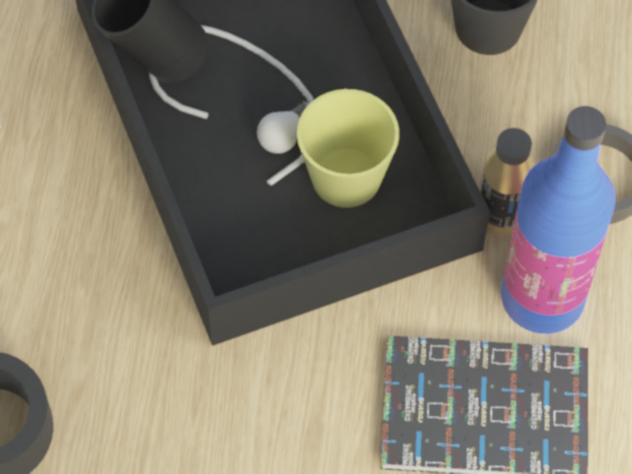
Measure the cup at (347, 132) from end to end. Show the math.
Physical span ≈ 10.3 cm
Opposite edges: (333, 92), (370, 198)
Span in pixels = √((370 − 333)² + (198 − 92)²) = 112 px
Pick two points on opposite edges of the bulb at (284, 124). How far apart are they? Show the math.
Physical span ≈ 3.1 cm
Opposite edges: (264, 118), (297, 129)
Span in pixels = √((297 − 264)² + (129 − 118)²) = 35 px
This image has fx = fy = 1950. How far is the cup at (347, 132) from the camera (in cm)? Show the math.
Depth = focal length × physical span ÷ span in pixels = 1950 × 10.3 ÷ 112 = 179.3 cm
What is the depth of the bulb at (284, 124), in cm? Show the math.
Depth = focal length × physical span ÷ span in pixels = 1950 × 3.1 ÷ 35 = 172.7 cm
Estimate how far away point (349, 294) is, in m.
1.734
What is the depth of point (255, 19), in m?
1.872
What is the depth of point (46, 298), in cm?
173.9
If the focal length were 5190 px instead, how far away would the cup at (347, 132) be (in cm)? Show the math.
Depth = focal length × physical span ÷ span in pixels = 5190 × 10.3 ÷ 112 = 477.3 cm
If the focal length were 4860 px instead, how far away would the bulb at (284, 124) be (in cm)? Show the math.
Depth = focal length × physical span ÷ span in pixels = 4860 × 3.1 ÷ 35 = 430.5 cm
